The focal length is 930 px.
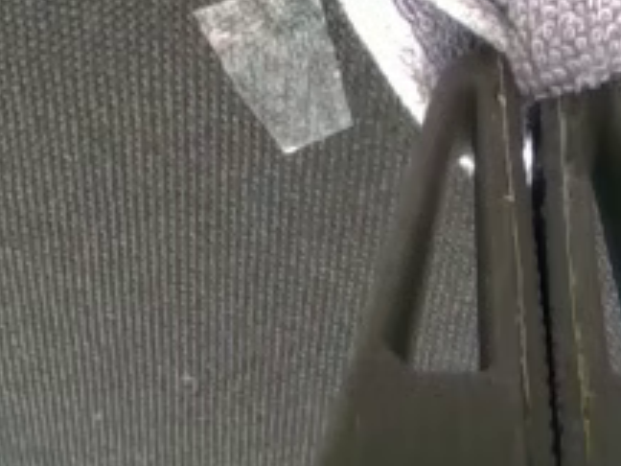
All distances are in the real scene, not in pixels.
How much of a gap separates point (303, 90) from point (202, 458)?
0.310 ft

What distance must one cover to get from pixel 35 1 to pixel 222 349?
7.4cm

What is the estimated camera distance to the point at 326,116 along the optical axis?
0.496ft

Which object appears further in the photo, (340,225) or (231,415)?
(231,415)

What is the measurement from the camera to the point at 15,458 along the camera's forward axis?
218 millimetres

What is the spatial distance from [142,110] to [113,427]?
0.261 feet

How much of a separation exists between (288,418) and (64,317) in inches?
1.92

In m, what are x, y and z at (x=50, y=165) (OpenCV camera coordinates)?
(-0.045, -0.012, 0.168)

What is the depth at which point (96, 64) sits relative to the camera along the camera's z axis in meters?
0.154

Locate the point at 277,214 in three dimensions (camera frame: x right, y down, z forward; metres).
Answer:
(-0.005, -0.003, 0.165)

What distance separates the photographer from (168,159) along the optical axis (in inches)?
6.40

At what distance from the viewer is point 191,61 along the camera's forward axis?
15.0 cm

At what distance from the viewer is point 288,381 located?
0.620 feet

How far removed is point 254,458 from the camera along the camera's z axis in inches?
8.05

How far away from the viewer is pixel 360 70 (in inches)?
5.72

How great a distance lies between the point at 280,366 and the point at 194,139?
52 millimetres

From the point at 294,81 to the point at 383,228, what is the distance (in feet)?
0.102

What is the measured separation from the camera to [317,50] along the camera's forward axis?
5.69 inches

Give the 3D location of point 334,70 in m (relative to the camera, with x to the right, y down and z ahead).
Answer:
(0.004, -0.026, 0.146)
